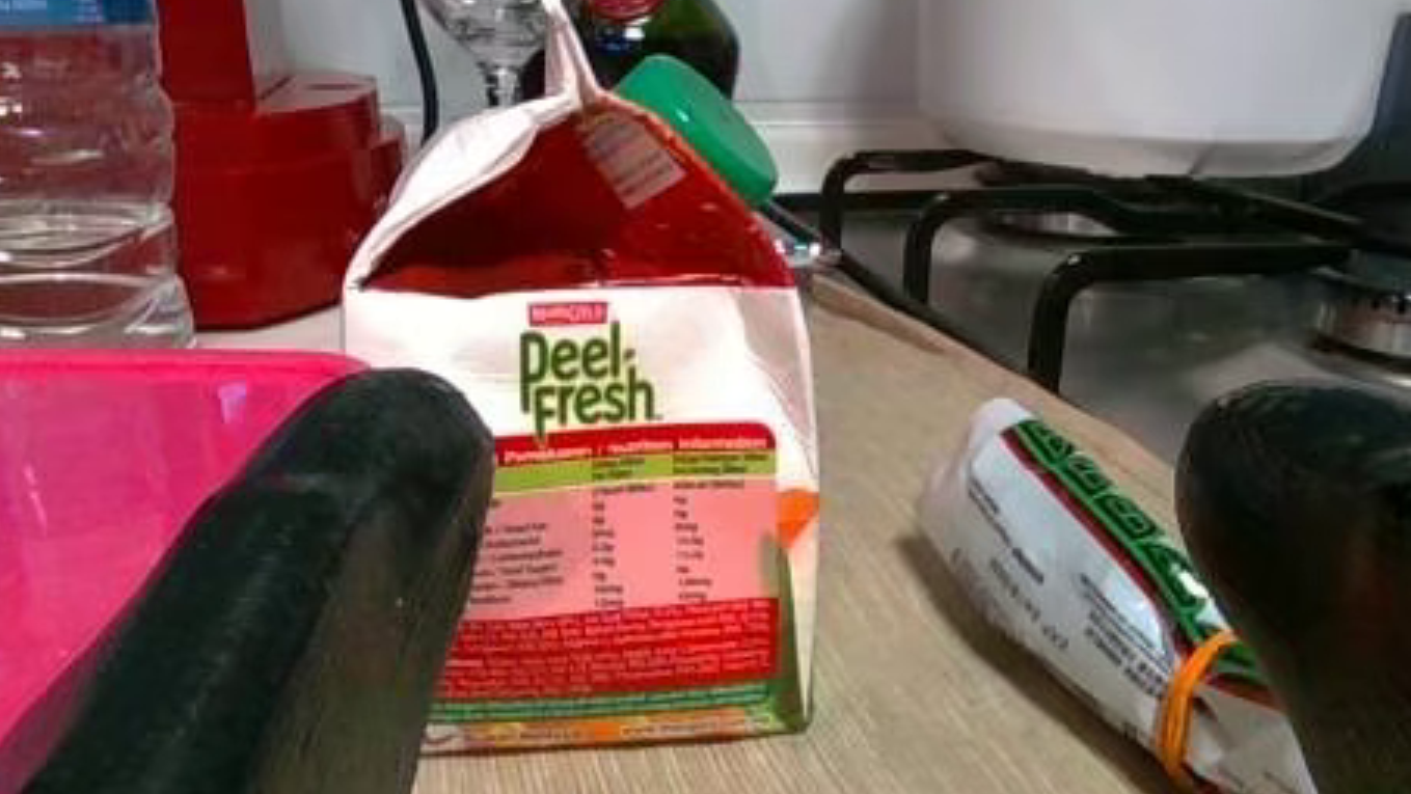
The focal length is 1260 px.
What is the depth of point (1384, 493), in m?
0.076
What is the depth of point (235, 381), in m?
0.141
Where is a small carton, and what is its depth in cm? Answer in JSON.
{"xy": [562, 263], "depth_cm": 17.6}
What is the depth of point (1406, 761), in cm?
7.6
